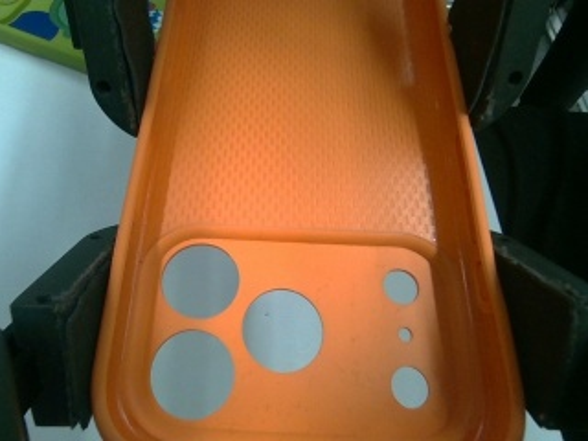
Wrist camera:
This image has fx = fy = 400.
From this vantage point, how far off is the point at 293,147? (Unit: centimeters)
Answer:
9.7cm.
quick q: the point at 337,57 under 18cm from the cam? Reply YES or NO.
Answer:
YES.
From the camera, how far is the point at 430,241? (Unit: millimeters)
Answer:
90mm.
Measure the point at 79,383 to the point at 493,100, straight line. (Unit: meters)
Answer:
0.097m.
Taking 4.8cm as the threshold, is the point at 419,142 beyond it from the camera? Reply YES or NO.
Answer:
YES.
